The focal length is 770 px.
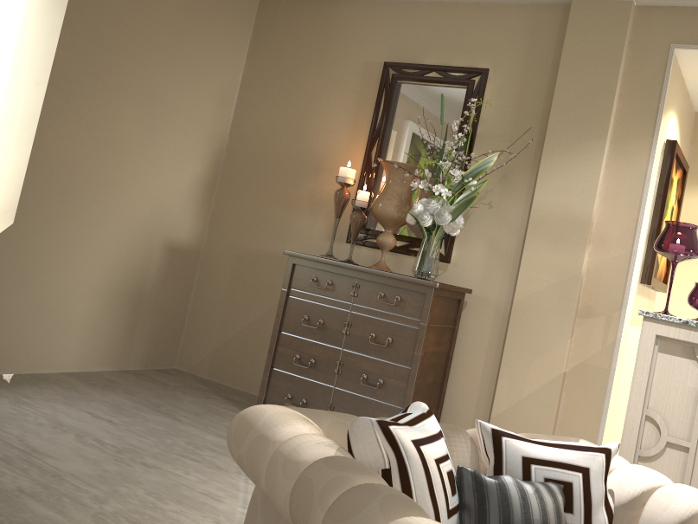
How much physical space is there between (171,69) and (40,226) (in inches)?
43.1

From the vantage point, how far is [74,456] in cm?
266

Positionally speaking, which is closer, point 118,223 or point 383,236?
point 383,236

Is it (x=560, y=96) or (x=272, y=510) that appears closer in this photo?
(x=272, y=510)

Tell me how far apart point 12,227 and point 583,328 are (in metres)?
2.59

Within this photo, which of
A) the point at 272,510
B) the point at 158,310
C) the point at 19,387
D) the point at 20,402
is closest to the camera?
the point at 272,510

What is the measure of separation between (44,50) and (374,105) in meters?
1.64

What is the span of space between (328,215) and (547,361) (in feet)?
4.64

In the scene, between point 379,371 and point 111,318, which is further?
point 111,318

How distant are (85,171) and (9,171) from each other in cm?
34

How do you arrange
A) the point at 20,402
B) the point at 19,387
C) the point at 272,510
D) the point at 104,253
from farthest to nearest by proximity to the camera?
the point at 104,253 → the point at 19,387 → the point at 20,402 → the point at 272,510

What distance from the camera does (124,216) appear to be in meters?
3.99

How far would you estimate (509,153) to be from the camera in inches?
145

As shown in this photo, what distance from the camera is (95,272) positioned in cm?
390

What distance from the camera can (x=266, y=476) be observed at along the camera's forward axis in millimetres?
1216

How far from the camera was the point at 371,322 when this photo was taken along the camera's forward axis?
11.4ft

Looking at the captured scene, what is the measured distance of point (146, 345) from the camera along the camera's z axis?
14.2 ft

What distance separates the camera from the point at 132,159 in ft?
13.0

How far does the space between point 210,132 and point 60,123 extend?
40.2 inches

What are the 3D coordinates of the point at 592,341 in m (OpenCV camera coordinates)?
(1.09, 0.35, 3.42)

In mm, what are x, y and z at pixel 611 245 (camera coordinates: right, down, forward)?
(1180, -73, 3412)

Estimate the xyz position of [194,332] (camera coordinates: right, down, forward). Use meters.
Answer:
(-0.90, 0.40, 4.52)

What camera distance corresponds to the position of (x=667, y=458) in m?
2.85
